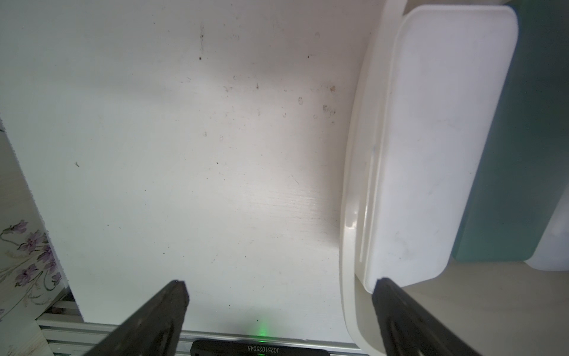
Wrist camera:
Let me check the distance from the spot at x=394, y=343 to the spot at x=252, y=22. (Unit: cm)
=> Around 19.5 centimetres.
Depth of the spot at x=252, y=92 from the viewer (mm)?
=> Around 164 millimetres.
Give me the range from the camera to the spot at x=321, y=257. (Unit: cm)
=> Around 22.5 centimetres.
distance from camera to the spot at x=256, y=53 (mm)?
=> Around 154 millimetres.
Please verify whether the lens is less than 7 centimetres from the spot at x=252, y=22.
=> No.
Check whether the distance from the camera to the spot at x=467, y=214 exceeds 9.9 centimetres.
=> Yes.
